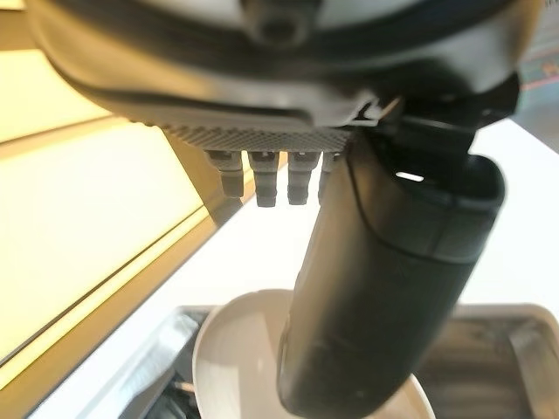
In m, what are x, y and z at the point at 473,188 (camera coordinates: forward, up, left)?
(0.051, 0.006, -0.035)

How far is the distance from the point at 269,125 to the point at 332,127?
0.015m

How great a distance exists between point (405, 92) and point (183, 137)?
0.199ft

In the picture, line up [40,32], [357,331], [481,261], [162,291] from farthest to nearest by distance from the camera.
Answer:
[162,291] > [481,261] > [357,331] > [40,32]

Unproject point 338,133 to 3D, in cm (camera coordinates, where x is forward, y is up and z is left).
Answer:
(6.7, 2.2, -1.2)

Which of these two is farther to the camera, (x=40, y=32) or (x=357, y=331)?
(x=357, y=331)

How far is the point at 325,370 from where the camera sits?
0.077m

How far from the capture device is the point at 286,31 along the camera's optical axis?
4.2 centimetres

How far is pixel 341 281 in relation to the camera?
2.51 inches

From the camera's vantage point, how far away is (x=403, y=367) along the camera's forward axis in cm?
7.1

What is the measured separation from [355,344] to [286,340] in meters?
0.030

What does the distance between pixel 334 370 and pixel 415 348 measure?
0.023 meters

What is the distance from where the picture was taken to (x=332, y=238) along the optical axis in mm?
64

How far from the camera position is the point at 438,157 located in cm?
5.3

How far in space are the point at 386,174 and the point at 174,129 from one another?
0.057 meters

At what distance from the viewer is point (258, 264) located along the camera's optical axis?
40.0 centimetres

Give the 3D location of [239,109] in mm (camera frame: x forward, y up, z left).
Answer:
(58, 24, 11)

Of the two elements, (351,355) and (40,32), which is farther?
(351,355)

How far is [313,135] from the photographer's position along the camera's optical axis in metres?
0.071

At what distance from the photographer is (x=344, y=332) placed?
0.068 metres

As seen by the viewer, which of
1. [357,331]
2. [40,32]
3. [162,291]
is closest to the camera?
[40,32]

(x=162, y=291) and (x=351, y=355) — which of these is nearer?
(x=351, y=355)
